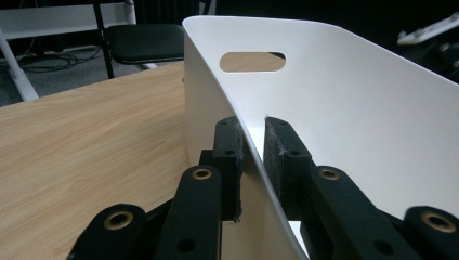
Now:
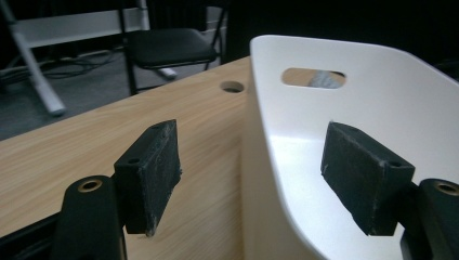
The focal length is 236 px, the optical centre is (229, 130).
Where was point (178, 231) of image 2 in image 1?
hidden
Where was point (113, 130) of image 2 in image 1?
[47, 123]
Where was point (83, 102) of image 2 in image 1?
hidden
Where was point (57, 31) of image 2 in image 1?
[38, 23]
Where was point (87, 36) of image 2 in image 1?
[70, 29]
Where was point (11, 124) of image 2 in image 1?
out of view
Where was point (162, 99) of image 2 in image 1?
[115, 91]
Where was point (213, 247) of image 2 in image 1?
out of view
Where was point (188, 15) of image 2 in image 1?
[179, 12]
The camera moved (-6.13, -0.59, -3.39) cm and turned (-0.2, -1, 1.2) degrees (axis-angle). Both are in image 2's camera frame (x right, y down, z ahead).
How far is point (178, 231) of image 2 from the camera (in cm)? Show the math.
Match in image 1: hidden, so can't triangulate
Estimated depth ≈ 23.4 cm
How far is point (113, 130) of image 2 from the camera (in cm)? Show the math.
Match in image 1: (47, 123)
Lens distortion: small
Corrected for the turn = (47, 123) rotated by (0.2, 1, -1.2) degrees = (53, 126)
Disparity in x = 53 - 113 = -60 px
Pixels from centre = 53 - 229 = -176 px
Depth = (focal length · move right - pixels from centre · move ahead) / disparity = (236 · (-6.13) - (-176) · (-3.39)) / (-60) = (-1446.68 - 596.64) / (-60) = -2043.32 / (-60) = 34.1 cm
